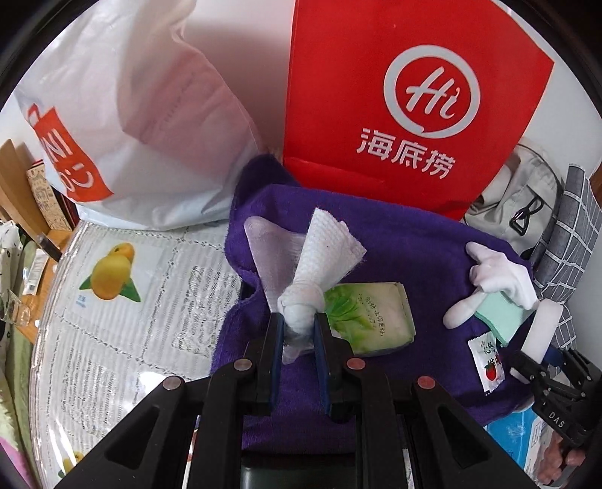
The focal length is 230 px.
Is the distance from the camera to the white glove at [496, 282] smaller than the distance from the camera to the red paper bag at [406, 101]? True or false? false
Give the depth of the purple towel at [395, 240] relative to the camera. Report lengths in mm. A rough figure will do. 227 millimetres
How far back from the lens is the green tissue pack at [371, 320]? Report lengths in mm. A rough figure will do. 161 millimetres
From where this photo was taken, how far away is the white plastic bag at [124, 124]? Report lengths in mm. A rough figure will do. 82 millimetres
